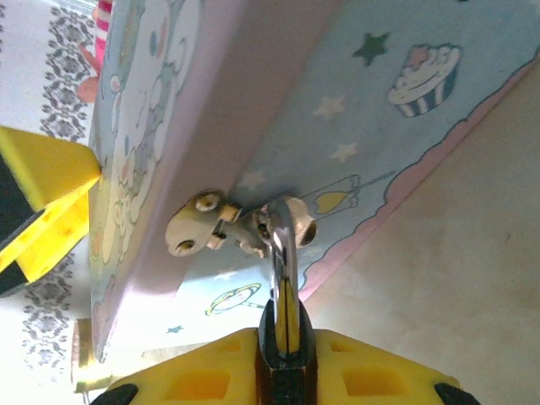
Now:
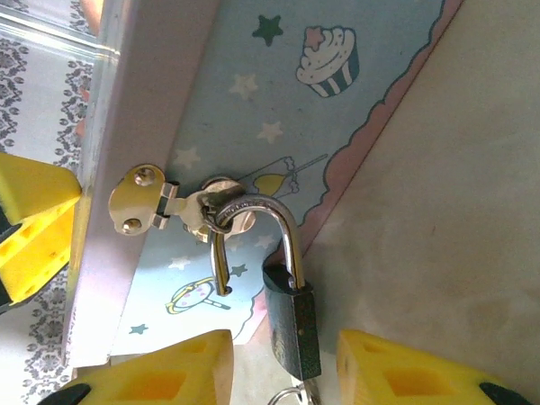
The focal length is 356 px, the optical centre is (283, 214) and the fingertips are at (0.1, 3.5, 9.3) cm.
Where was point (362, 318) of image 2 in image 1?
[415, 316]
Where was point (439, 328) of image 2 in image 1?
[510, 337]
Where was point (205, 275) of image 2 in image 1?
[248, 283]
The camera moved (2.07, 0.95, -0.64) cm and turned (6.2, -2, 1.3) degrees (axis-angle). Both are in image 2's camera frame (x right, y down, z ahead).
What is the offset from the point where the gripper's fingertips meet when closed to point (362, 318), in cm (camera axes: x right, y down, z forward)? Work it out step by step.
In image 1: (415, 316)
Lens distortion: small
Corrected for the turn = (415, 316) rotated by (-6.2, 2, -1.3) degrees = (438, 358)
Parallax in x = 438 - 362 = 76 px
Pixels from centre = 438 - 283 = 155 px
Depth = (focal length * move right - pixels from centre * move ahead) / parallax = (356 * 2.07 - 155 * (-0.64)) / 76 = (736.92 - (-99.2)) / 76 = 836.12 / 76 = 11.0 cm
Right of the camera = (x - centre x) * depth / focal length = (362 - 283) * 11.0 / 356 = 2.4 cm
Down from the camera = (y - centre y) * depth / focal length = (318 - 214) * 11.0 / 356 = 3.2 cm
From the fingertips = (right, down, depth) - fingertips = (2.4, 3.2, 11.0) - (0.1, 3.5, 9.3) = (2.3, -0.3, 1.7) cm
Between the fingers? no
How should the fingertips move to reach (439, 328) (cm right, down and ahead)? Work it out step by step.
In image 1: (510, 337)
Lens distortion: small
Corrected for the turn = (510, 337) rotated by (-6.2, 2, -1.3) degrees = (542, 380)
Parallax in x = 542 - 439 = 103 px
Pixels from centre = 542 - 283 = 259 px
Depth = (focal length * move right - pixels from centre * move ahead) / parallax = (356 * 2.07 - 259 * (-0.64)) / 103 = (736.92 - (-165.76)) / 103 = 902.68 / 103 = 8.8 cm
Right of the camera = (x - centre x) * depth / focal length = (439 - 283) * 8.8 / 356 = 3.9 cm
Down from the camera = (y - centre y) * depth / focal length = (328 - 214) * 8.8 / 356 = 2.8 cm
From the fingertips = (right, down, depth) - fingertips = (3.9, 2.8, 8.8) - (0.1, 3.5, 9.3) = (3.8, -0.7, -0.5) cm
Between the fingers? maybe
